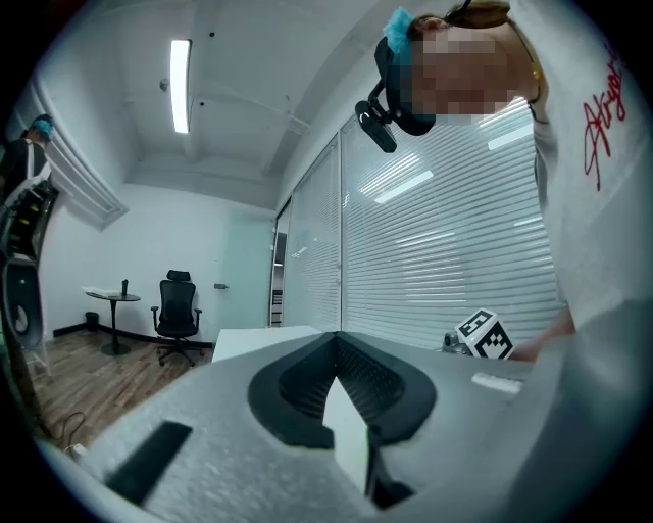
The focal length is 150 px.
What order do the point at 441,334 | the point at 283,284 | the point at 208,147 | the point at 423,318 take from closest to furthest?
the point at 441,334, the point at 423,318, the point at 283,284, the point at 208,147

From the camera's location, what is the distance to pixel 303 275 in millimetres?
1319

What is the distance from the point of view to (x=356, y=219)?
2.810 ft

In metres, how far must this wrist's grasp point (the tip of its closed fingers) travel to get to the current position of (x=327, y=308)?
0.89

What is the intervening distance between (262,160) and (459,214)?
10.861 ft

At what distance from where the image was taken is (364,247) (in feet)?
2.56

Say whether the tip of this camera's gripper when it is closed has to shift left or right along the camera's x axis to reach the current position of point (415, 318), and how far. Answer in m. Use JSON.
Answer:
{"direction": "right", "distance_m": 0.301}

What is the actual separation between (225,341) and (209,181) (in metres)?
2.98

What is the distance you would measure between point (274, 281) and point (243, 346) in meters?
2.04

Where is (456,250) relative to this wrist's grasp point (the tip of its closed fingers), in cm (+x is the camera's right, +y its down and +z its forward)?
(40.0, -8.0, 32.1)

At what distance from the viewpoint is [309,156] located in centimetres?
166.0

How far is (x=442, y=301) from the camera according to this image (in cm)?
45.0

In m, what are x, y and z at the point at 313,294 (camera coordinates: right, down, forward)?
(-0.147, 0.267, 1.123)

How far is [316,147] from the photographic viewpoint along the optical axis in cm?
152.9

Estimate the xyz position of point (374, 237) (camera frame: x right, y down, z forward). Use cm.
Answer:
(20.4, -10.5, 73.7)

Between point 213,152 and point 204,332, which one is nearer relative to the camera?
point 204,332

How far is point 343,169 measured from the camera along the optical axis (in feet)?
3.39

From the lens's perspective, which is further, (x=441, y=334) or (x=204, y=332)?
(x=204, y=332)

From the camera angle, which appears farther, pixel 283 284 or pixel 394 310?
pixel 283 284

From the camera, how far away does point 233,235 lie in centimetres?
231.7

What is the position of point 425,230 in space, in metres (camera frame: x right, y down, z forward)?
(0.352, -0.109, 0.530)

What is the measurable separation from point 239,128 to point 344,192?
2498 millimetres

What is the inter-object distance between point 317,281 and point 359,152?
94.6 cm

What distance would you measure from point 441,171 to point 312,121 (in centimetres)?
242.9

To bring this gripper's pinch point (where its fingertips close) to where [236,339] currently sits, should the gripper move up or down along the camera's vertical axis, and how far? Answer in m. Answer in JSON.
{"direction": "down", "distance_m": 0.383}

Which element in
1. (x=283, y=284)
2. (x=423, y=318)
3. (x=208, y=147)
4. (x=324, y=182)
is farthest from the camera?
(x=208, y=147)

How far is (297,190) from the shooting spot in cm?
187.5
